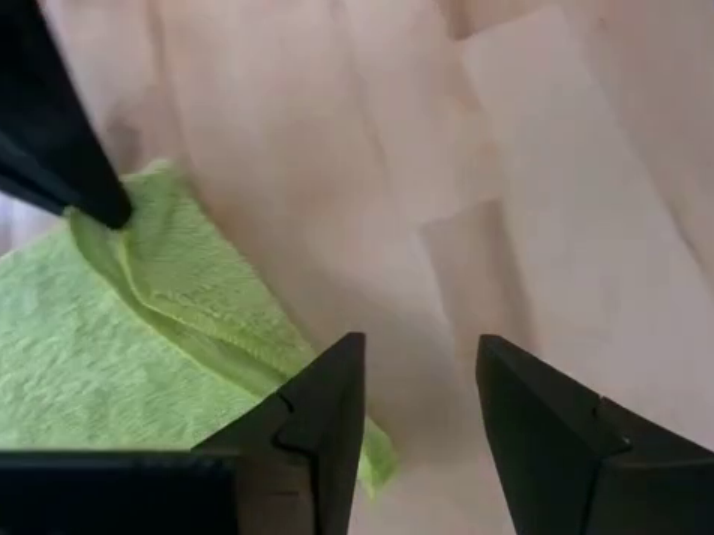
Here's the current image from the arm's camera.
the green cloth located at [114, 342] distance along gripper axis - 7.6 centimeters
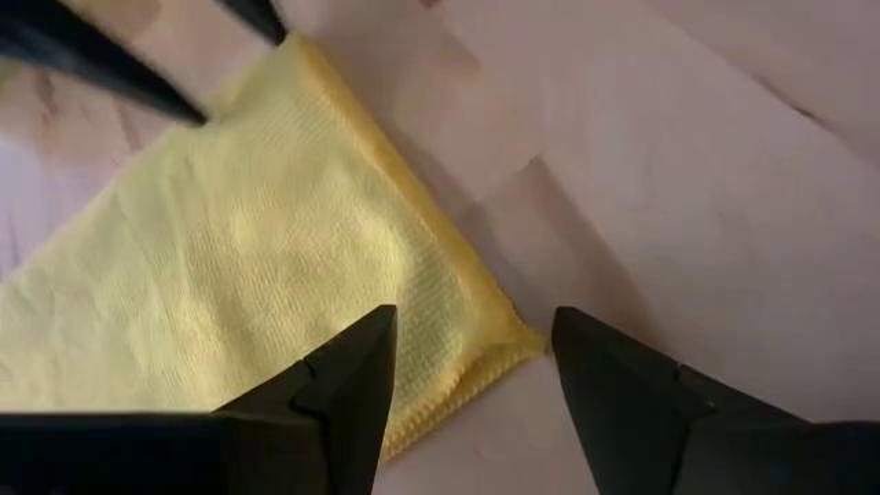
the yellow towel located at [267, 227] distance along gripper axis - 4.4 centimeters
